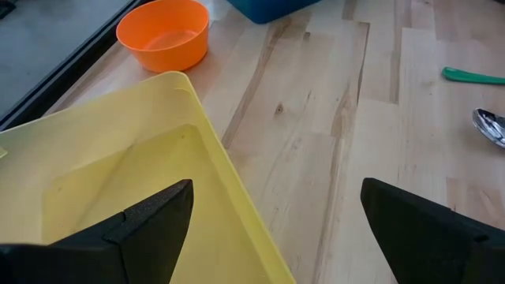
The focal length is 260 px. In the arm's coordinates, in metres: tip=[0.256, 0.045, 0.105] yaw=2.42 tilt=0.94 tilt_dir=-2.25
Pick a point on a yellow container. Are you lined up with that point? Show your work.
Yellow container: pixel (118, 158)
Going straight down, the gripper lands at: (277, 250)
Error right in the picture ≈ -0.163 m
Error up in the picture ≈ 0.093 m
Picture right, in the arm's axes = (cos(yaw), sin(yaw)) = (cos(2.42), sin(2.42)) = (-0.751, 0.661)
Picture up, in the arm's axes = (-sin(yaw), cos(yaw)) = (-0.661, -0.751)
Move = error right * picture right + error up * picture up = -0.163 * (-0.751, 0.661) + 0.093 * (-0.661, -0.751) = (0.061, -0.178) m
Target = tip + move = (0.256, 0.045) + (0.061, -0.178) = (0.317, -0.133) m
Distance to move = sqrt(0.061^2 + (-0.178)^2) = 0.188 m
Lined up (within 0.02 m)? 0.188 >= 0.02, so no
